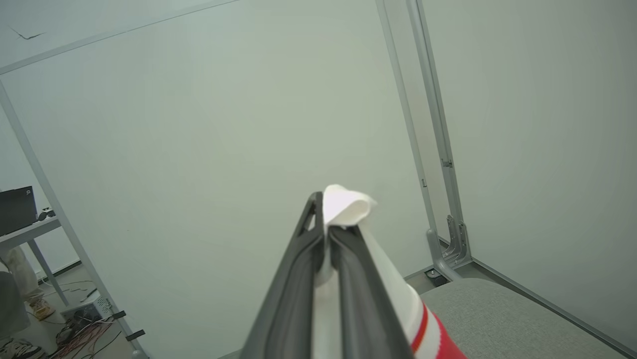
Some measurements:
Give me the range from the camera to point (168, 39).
From where the picture was taken, point (168, 39) is about 71.3 centimetres away.

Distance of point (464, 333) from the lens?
In camera coordinates, point (464, 333) has a depth of 41.0 centimetres.

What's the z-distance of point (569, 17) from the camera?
Along the camera's viewing axis, point (569, 17) is 43.8 centimetres out.

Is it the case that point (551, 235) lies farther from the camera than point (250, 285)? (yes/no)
No.

